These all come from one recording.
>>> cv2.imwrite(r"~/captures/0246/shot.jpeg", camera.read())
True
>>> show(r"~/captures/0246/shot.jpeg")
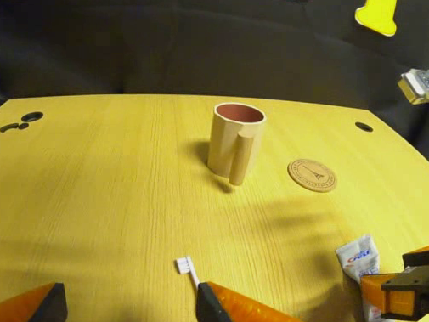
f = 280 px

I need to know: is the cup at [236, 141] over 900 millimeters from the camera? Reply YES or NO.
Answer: NO
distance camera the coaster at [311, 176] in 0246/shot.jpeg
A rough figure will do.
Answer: 466 millimeters
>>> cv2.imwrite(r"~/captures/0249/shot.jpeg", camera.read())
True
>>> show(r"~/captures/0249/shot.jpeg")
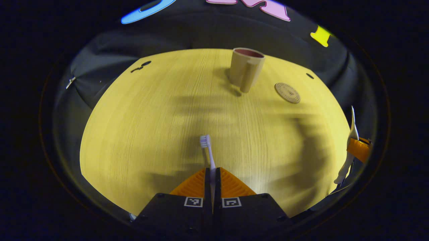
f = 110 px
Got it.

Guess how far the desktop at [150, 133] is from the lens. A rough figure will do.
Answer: 189 millimeters
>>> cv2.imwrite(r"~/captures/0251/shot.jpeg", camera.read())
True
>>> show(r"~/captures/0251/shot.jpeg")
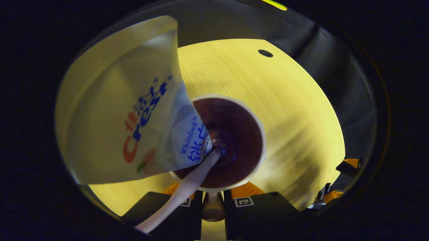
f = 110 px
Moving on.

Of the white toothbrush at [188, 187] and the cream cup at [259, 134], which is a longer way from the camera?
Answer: the cream cup
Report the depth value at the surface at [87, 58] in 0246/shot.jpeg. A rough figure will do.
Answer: 536 millimeters
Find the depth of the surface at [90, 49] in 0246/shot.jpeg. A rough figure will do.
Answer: 519 millimeters
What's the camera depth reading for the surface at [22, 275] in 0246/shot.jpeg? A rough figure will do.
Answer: 213 millimeters
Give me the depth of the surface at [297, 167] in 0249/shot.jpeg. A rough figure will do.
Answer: 154 millimeters
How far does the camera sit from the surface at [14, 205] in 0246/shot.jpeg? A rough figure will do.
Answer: 293 millimeters
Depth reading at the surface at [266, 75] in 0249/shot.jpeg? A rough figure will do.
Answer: 299 millimeters
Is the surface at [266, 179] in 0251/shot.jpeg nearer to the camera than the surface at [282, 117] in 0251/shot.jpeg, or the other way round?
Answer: the surface at [266, 179] in 0251/shot.jpeg
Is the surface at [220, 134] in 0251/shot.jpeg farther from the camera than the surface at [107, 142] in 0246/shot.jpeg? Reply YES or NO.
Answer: NO
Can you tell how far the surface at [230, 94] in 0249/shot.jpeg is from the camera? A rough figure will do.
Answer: 246 millimeters
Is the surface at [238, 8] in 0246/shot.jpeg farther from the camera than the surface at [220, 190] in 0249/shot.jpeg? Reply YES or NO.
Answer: YES
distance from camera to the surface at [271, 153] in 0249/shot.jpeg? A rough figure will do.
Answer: 175 millimeters
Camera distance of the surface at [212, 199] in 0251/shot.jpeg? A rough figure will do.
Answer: 68 millimeters
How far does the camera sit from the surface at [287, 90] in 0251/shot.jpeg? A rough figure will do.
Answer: 225 millimeters
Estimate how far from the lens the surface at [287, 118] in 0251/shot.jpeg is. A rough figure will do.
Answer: 204 millimeters
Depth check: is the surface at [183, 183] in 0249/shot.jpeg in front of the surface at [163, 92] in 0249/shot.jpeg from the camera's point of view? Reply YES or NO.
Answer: YES
